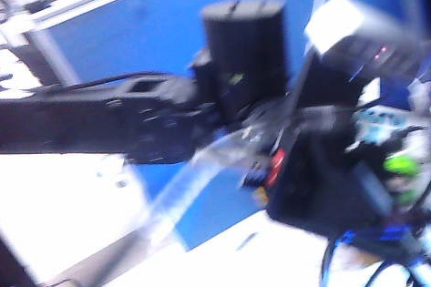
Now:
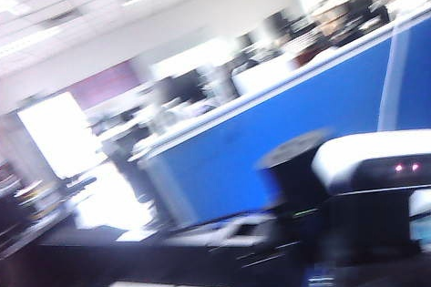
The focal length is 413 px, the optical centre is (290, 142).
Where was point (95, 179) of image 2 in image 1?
[11, 75]
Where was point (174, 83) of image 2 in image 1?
out of view
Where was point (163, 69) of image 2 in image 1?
out of view
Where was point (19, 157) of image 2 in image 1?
out of view
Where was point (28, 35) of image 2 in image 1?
out of view
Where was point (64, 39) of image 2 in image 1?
out of view
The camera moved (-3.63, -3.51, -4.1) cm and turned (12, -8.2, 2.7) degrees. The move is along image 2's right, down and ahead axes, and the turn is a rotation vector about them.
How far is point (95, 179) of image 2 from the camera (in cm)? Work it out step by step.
In image 1: (11, 75)
Lens distortion: small
Without the rotation = (11, 75) rotated by (-12, 8.2, -2.7) degrees = (91, 175)
Shift in x = 91 − 95 = -4 px, too small to triangulate
Depth by eye ≈ 483.3 cm
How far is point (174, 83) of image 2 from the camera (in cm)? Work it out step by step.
In image 1: out of view, so can't triangulate
Depth by eye ≈ 402.2 cm
